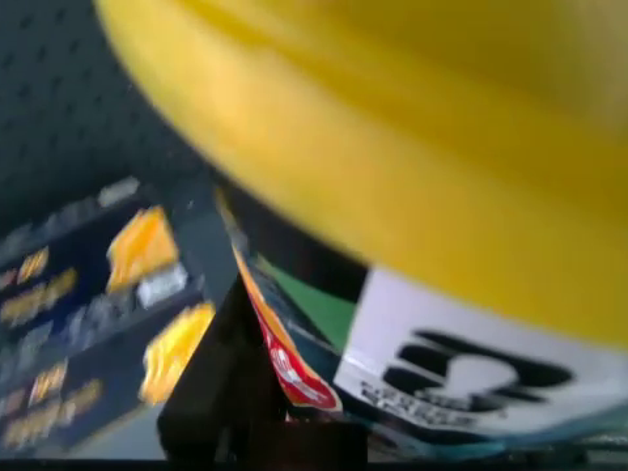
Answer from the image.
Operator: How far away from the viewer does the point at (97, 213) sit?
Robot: Looks like 365 mm.
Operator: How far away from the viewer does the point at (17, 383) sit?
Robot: Looks like 250 mm.
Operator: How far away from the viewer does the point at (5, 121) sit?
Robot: Looks like 365 mm.
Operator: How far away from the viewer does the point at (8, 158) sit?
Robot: Looks like 378 mm.
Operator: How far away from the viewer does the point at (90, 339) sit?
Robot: Looks like 268 mm.
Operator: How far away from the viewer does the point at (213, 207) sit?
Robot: Looks like 519 mm.
